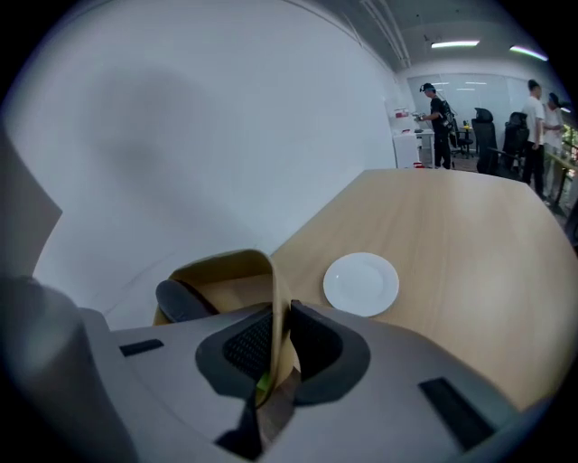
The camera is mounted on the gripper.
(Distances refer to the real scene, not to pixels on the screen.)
Determine the distance from point 293,141 to point 248,248.
Answer: Somewhere around 401 mm.
How far away does point 378,281 sit from the point where this was shot?
Answer: It's about 235 mm away.
does point 293,141 sit further than 630 mm away from the lens
Answer: No.
Where along the depth axis is point 400,147, counting from the camera?
Answer: Estimated at 1146 mm.
From the camera, how far is point 331,155?
Answer: That's 567 mm.
Tell me how far into the scene point 248,248 sits, measured from the camera.
Answer: Roughly 410 mm from the viewpoint.
Point 228,243 is how far from point 400,147?
Answer: 1897 mm
